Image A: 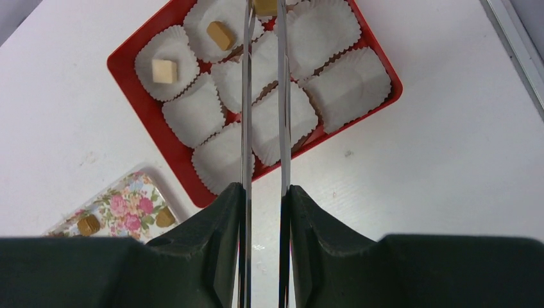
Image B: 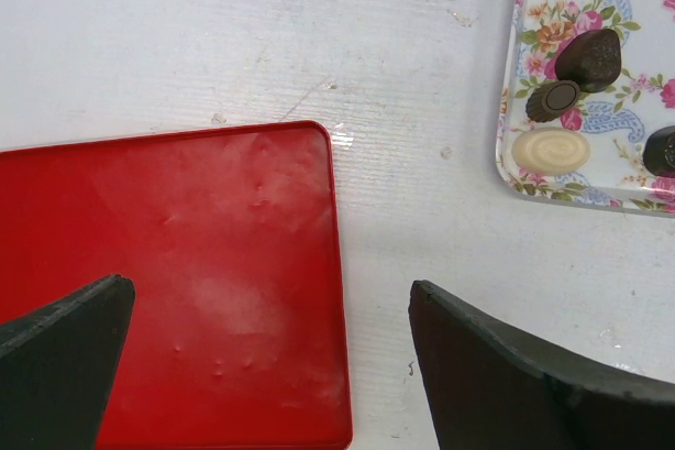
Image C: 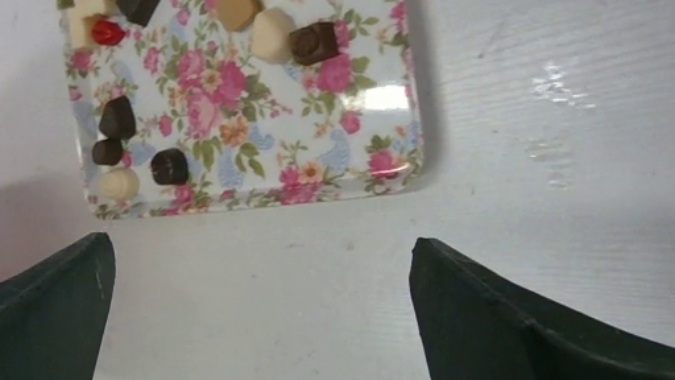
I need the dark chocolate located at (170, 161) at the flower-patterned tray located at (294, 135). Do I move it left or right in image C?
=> right
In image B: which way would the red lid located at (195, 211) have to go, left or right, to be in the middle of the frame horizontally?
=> right
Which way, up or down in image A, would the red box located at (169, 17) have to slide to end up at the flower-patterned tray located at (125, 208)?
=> down
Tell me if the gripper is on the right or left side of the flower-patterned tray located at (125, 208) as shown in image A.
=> right
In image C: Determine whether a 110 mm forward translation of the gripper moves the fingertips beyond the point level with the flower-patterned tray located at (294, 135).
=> nope
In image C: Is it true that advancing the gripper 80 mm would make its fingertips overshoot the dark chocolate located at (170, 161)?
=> nope
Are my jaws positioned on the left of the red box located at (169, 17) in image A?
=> nope
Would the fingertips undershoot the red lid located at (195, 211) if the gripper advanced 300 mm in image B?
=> nope
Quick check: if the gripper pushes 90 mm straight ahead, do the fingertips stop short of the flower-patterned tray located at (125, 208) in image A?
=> yep
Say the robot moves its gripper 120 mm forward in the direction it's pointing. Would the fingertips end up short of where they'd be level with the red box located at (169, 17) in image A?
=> yep
